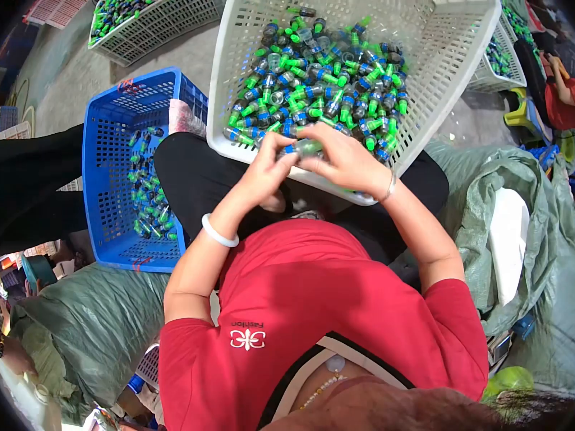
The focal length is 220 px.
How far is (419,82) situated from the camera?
0.385 m

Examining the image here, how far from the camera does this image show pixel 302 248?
0.364m

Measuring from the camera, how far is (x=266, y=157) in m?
0.316

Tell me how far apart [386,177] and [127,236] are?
957 millimetres

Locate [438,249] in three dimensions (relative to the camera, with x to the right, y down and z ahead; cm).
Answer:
(25.6, 5.8, 30.9)

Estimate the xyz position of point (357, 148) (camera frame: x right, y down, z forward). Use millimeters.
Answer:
(101, -98, 301)

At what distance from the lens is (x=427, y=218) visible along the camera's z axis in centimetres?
31.6

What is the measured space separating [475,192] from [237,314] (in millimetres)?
481

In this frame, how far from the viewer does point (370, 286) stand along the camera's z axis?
9.99 inches

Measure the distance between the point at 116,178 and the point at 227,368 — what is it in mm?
879

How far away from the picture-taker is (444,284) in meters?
0.261

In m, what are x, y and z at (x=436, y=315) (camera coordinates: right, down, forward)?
(0.190, 0.128, 0.214)

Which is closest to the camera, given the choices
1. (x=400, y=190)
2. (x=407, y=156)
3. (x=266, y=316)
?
(x=266, y=316)

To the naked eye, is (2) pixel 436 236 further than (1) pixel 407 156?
No

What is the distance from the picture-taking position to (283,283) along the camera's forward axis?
0.884 feet

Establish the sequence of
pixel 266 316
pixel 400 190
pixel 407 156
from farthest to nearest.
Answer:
pixel 407 156 → pixel 400 190 → pixel 266 316

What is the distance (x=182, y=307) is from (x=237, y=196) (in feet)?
0.660

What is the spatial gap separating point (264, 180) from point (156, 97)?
0.703 metres

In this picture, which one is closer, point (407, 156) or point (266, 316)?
point (266, 316)

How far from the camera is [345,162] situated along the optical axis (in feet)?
0.990

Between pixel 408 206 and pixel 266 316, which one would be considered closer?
pixel 266 316

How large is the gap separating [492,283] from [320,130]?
1.694 ft

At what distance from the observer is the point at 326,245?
1.209 feet
